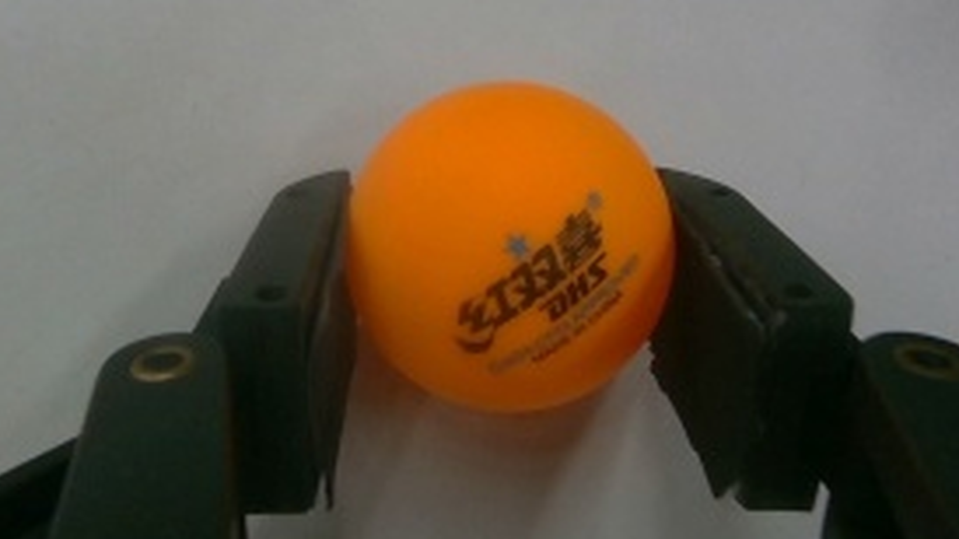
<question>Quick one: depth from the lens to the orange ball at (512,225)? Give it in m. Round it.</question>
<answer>around 0.07 m</answer>
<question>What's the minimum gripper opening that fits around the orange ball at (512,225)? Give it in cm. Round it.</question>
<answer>around 3 cm</answer>
